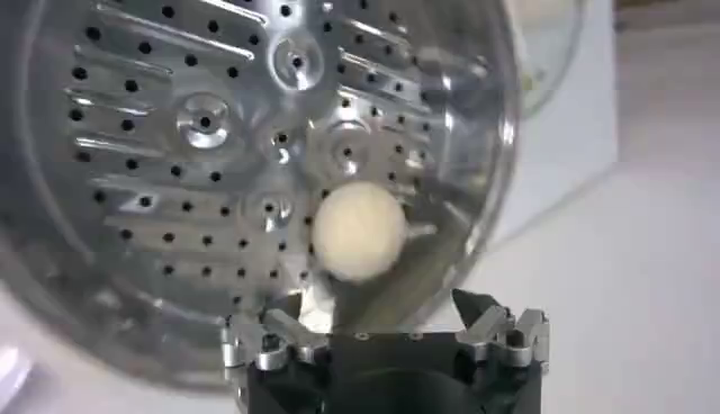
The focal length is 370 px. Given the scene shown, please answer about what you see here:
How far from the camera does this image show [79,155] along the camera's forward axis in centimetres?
20.6

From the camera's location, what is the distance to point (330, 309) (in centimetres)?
27.9

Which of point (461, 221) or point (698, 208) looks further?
point (698, 208)

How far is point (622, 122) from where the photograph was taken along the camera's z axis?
0.747m

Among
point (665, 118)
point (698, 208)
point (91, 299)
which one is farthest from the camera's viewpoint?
point (665, 118)

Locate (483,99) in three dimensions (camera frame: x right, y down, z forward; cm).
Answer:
(8.3, -7.7, 25.2)

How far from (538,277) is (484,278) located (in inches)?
2.82

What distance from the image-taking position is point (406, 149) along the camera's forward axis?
28.6cm

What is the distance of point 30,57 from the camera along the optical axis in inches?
7.22

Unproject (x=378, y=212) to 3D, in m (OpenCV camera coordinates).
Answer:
(0.011, 0.000, 0.256)

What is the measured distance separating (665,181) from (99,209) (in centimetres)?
72.0

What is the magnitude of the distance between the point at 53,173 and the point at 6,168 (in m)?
0.020

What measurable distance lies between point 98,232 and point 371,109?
19.5cm

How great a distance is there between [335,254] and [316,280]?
0.039 meters

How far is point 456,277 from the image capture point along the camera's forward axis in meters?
0.254

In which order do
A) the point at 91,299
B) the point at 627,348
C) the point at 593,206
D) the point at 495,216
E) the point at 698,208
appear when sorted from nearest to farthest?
the point at 91,299, the point at 495,216, the point at 627,348, the point at 698,208, the point at 593,206

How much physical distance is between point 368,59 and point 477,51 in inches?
2.94

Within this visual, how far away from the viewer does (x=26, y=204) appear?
0.618 ft

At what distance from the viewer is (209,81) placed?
0.224 metres

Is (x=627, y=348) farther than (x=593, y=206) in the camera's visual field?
No

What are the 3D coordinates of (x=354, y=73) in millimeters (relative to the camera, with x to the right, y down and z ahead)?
(-5, -98, 260)

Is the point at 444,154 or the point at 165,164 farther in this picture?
the point at 444,154

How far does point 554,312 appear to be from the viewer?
0.439 meters
